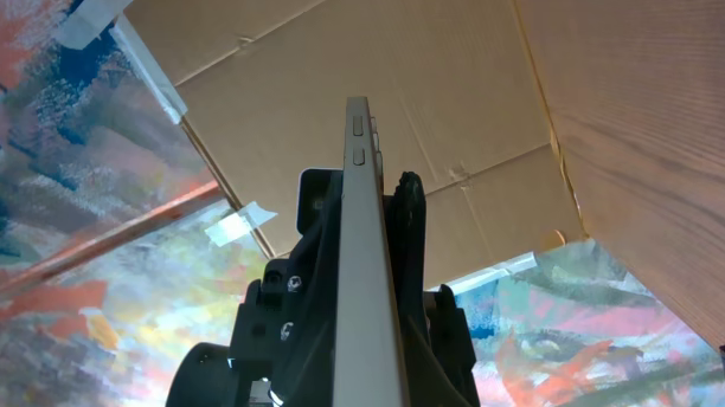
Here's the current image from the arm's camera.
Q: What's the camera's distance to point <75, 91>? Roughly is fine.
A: The camera is 69 cm from point <75, 91>.
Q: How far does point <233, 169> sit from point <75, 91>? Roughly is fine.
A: Approximately 31 cm.
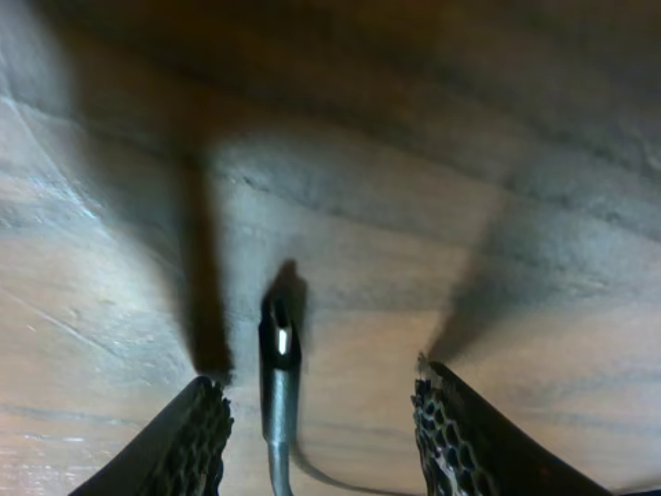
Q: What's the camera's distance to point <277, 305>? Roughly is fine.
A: The camera is 7 cm from point <277, 305>.
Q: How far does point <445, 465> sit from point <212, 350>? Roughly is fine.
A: Approximately 5 cm.
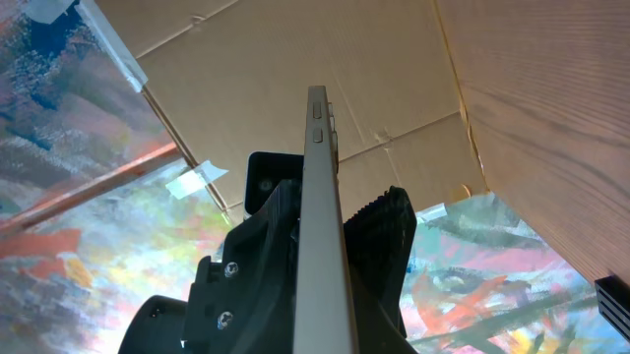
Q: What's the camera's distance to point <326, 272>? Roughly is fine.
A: The camera is 7 cm from point <326, 272>.
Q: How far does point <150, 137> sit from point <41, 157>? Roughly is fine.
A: Approximately 28 cm.
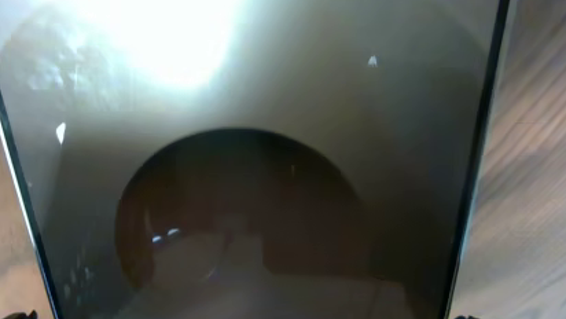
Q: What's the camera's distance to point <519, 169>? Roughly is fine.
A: The camera is 29 cm from point <519, 169>.
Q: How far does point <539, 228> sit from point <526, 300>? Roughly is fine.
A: Approximately 13 cm.
